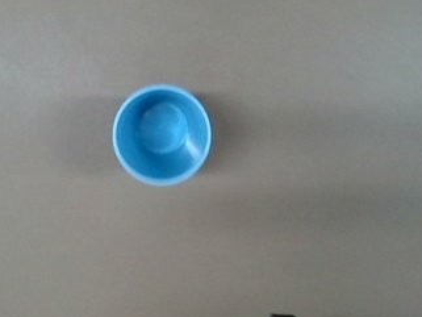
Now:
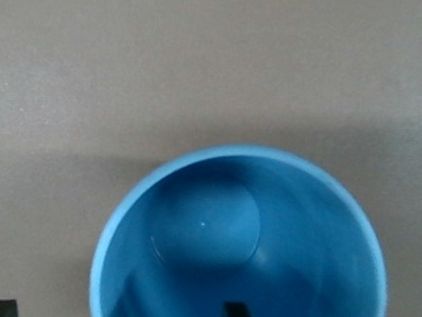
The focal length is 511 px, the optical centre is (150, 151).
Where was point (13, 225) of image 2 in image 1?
[74, 135]
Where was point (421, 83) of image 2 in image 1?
[261, 63]
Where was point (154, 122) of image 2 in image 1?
[137, 85]
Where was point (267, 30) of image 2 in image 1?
[188, 40]
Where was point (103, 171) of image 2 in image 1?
[114, 109]
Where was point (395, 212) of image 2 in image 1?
[250, 123]
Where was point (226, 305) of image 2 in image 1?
on the gripper
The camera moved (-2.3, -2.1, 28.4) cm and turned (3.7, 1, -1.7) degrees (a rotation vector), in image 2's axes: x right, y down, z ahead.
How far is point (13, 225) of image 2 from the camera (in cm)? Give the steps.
Match in image 1: (74, 135)
Lens distortion: small
Corrected for the turn = (74, 135) rotated by (-3.7, -1, 1.7) degrees = (65, 166)
Parallax in y = 166 - 225 = -59 px
Pixels from centre = 166 - 151 = 15 px
Depth = (focal length · move down - pixels from centre · move ahead) / parallax = (511 · (-2.1) - 15 · 28.4) / (-59) = (-1073.1 - 426) / (-59) = -1499.1 / (-59) = 25.4 cm
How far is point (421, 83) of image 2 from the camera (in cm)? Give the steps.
Match in image 1: (261, 63)
Lens distortion: small
Corrected for the turn = (261, 63) rotated by (-3.7, -1, 1.7) degrees = (253, 100)
Parallax in x = 253 - 421 = -168 px
Pixels from centre = 253 - 150 = 103 px
Depth = (focal length · move right - pixels from centre · move ahead) / parallax = (511 · (-2.3) - 103 · 28.4) / (-168) = (-1175.3 - 2925.2) / (-168) = -4100.5 / (-168) = 24.4 cm
